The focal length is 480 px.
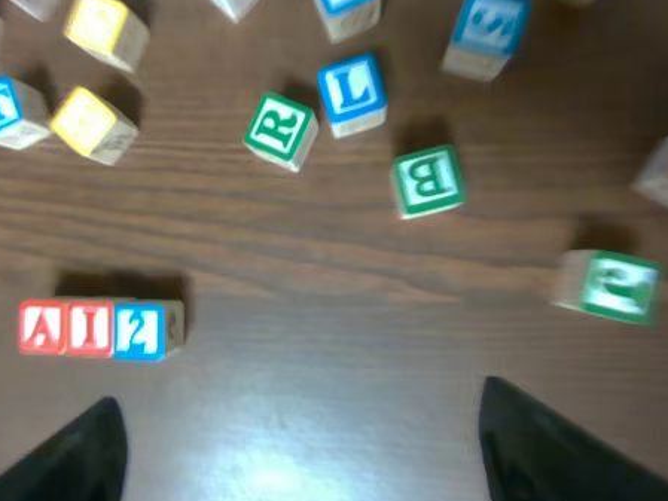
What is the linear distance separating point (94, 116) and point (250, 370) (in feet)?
0.565

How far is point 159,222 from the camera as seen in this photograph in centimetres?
28.9

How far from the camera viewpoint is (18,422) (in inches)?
11.54

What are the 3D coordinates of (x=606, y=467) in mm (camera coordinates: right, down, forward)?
(34, 28, 64)

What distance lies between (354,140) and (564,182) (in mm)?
116

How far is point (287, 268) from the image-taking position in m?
0.283

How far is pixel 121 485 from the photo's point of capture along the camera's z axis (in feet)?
0.292

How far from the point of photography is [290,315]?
28.2cm

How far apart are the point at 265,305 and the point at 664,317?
0.214 meters

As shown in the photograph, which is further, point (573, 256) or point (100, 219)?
point (100, 219)

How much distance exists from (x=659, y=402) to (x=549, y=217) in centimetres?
11.1

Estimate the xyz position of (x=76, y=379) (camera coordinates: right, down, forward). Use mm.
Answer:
(-164, 82, 291)

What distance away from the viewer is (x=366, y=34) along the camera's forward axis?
0.282 meters

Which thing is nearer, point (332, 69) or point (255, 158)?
point (332, 69)

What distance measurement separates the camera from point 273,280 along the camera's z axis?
0.283m

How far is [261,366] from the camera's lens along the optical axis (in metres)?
0.283

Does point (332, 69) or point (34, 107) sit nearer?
point (332, 69)

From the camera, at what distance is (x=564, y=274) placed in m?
0.269

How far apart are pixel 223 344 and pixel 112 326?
6.5 cm

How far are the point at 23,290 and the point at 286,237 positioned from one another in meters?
0.177

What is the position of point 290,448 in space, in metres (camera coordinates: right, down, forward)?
(-0.026, 0.116, 0.281)
